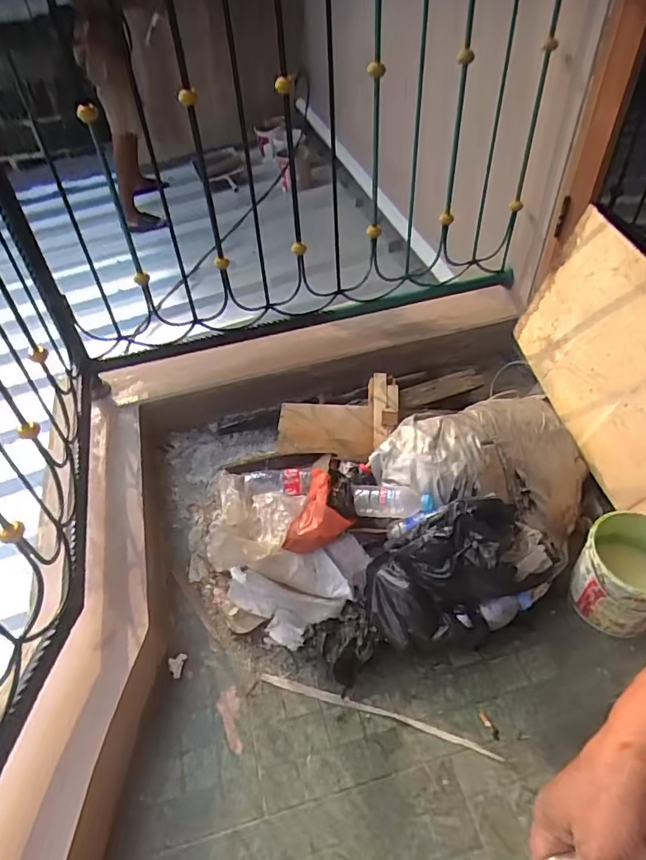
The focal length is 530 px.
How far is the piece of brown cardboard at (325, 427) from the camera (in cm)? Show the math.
Endpoints: (277, 430), (373, 432)
Physical size ≈ 25.0 cm
Apparent size = √((373 - 277)² + (432 - 430)²) = 96 px
Distance from the camera = focal length × physical size / apparent size = 530 × 25.0 / 96 = 138.0 cm
